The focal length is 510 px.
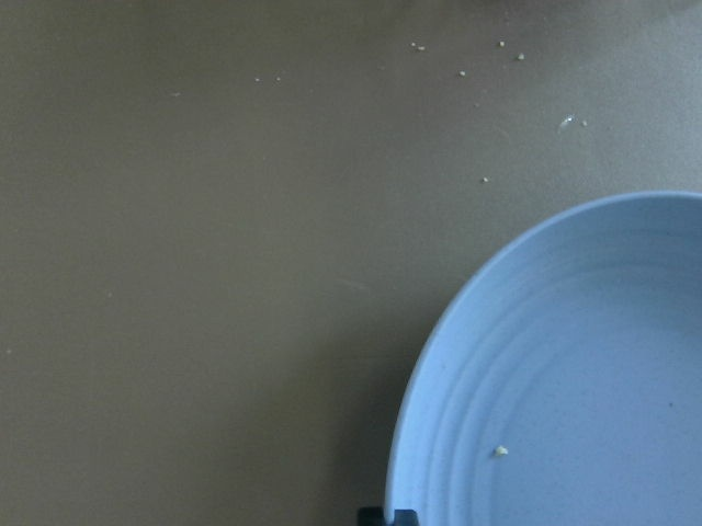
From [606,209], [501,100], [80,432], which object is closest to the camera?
[80,432]

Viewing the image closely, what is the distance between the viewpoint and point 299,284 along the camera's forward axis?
7.42 inches

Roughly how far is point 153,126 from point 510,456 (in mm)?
180

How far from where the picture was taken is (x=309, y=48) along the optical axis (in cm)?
21.1

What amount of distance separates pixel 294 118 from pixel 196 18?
0.189ft

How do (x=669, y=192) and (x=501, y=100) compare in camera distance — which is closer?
(x=669, y=192)

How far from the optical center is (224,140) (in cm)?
19.6

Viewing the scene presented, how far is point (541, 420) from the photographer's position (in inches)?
7.44

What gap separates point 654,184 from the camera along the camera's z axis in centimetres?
22.4

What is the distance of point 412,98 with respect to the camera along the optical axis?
8.40 inches

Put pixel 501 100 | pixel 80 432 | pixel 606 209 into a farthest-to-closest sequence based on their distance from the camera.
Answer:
pixel 501 100
pixel 606 209
pixel 80 432

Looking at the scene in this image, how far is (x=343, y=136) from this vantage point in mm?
204

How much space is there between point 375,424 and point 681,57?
0.736 feet

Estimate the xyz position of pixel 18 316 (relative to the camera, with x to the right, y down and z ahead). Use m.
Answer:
(-0.112, 0.017, 0.171)

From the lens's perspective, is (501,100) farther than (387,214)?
Yes

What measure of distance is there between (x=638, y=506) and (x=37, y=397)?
0.704 ft

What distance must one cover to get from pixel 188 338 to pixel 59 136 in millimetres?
88

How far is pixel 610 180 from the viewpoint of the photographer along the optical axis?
0.220 m

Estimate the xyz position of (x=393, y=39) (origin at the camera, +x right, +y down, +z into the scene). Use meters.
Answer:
(0.018, -0.097, 0.218)

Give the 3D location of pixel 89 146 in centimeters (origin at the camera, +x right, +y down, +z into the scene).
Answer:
(-9.6, -4.4, 18.7)

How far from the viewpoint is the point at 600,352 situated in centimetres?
19.7

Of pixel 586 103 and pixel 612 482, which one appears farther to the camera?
pixel 586 103

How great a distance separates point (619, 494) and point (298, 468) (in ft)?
0.388
